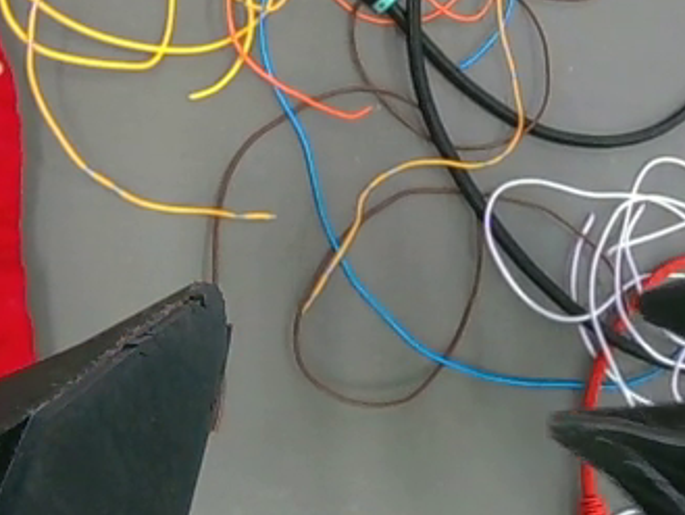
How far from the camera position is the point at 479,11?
0.394 metres

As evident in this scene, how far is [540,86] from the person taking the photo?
401 mm

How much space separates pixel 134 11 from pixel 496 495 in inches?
9.70

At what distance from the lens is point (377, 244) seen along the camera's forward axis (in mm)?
347

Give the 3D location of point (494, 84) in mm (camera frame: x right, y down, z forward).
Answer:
(74, -85, 389)

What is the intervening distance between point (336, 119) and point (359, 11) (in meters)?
0.056

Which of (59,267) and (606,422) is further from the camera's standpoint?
(59,267)

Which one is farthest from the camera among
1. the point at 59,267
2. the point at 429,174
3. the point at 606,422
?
the point at 429,174

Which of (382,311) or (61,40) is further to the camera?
(382,311)

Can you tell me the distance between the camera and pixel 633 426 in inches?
10.01

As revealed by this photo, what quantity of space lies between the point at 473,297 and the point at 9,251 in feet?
0.607

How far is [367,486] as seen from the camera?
1.067ft

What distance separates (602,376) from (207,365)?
0.274 m

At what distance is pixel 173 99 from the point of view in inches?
12.82

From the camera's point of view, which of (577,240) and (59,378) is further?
(577,240)

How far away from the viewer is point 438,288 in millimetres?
354

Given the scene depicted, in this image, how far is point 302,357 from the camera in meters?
0.326

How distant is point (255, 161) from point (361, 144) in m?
0.049

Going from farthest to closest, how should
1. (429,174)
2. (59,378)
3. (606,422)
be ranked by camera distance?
(429,174), (606,422), (59,378)

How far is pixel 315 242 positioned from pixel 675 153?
22.2 cm

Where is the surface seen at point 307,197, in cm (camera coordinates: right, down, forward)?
(-1.4, -2.5, 33.9)

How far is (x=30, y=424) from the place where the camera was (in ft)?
0.297

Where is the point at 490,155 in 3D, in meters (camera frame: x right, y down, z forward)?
(0.070, -0.048, 0.379)
